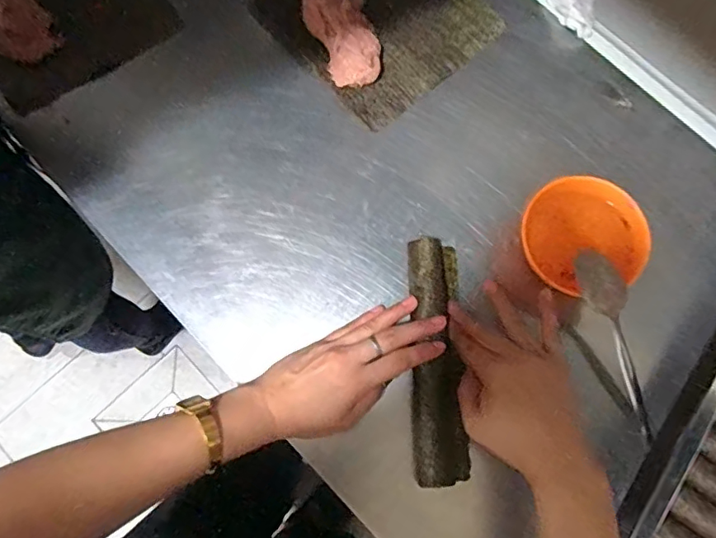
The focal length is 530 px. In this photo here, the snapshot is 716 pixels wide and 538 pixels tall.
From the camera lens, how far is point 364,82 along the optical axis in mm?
517

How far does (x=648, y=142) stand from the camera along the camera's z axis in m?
0.512

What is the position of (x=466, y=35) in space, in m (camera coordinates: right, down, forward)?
(0.111, -0.238, 0.541)

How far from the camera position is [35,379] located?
1305mm

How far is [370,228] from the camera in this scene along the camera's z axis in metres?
0.494

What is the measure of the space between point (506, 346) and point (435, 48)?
0.311m

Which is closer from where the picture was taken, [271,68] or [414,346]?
[414,346]

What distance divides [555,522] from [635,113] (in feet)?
1.272

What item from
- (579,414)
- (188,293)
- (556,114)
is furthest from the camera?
(556,114)

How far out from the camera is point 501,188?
50.8 cm

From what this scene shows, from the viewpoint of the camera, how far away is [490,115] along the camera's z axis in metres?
0.521

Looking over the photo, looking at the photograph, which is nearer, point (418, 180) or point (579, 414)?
point (579, 414)

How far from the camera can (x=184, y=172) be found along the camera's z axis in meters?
0.497

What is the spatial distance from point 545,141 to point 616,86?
0.095m

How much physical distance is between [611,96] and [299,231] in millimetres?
336

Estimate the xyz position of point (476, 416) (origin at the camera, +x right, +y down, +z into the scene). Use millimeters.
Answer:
(87, 109, 392)

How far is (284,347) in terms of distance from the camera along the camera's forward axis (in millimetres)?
470

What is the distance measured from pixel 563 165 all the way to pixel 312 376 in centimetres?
31.2

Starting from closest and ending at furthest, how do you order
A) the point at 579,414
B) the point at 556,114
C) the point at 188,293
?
the point at 579,414 < the point at 188,293 < the point at 556,114

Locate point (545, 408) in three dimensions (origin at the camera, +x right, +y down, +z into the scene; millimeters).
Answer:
(140, 104, 397)

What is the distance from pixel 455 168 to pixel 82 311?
1.709 ft

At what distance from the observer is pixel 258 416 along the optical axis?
401mm

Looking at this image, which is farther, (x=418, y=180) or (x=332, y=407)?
(x=418, y=180)
